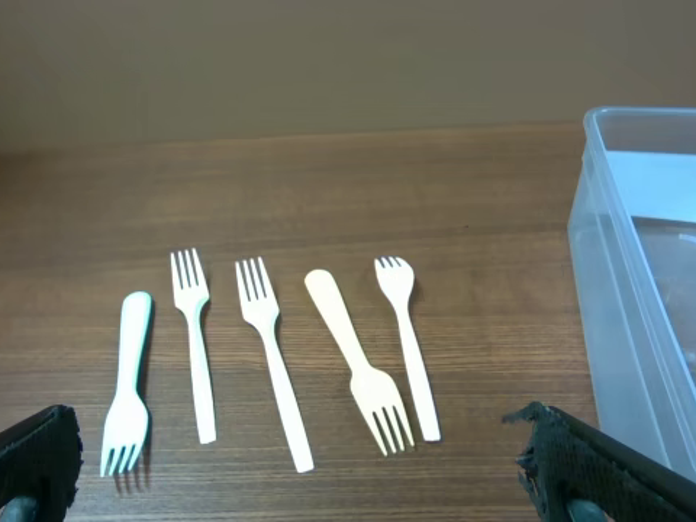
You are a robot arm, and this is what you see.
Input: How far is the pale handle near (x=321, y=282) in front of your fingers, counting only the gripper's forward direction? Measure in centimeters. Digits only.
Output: 26
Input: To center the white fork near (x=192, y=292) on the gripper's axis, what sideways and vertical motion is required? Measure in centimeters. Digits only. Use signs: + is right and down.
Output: (-9, 11)
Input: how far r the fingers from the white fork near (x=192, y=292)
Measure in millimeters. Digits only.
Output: 293
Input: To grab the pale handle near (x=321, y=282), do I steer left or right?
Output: right
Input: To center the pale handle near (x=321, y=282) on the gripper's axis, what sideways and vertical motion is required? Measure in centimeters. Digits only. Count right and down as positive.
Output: (1, 10)
